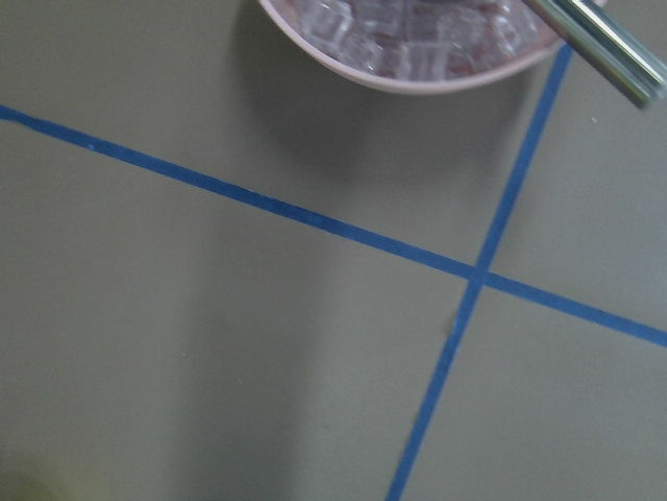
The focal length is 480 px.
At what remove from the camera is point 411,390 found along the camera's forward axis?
0.34m

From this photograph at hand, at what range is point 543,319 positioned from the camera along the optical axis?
0.34 metres

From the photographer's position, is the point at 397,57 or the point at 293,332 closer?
the point at 397,57

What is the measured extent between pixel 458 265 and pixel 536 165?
0.283 ft

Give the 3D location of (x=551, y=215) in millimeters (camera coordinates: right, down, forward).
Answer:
(149, -23, 331)

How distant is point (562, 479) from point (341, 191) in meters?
0.26

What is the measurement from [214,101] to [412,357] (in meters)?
0.23

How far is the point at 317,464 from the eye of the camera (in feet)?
1.15

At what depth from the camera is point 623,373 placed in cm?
33.5

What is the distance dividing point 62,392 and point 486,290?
317 millimetres

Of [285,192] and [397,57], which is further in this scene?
[285,192]

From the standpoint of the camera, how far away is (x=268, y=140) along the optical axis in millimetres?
337

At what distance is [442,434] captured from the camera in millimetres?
344

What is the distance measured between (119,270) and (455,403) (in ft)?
0.85

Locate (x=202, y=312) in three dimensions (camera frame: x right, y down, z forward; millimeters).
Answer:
(-95, 46, 347)

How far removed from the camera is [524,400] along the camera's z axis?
340 millimetres

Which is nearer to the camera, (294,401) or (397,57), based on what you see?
(397,57)

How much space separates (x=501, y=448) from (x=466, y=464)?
28 mm

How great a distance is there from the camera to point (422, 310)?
13.35 inches

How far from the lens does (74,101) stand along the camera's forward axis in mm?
342

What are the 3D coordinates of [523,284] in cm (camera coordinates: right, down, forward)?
(13.1, 2.5, 33.4)
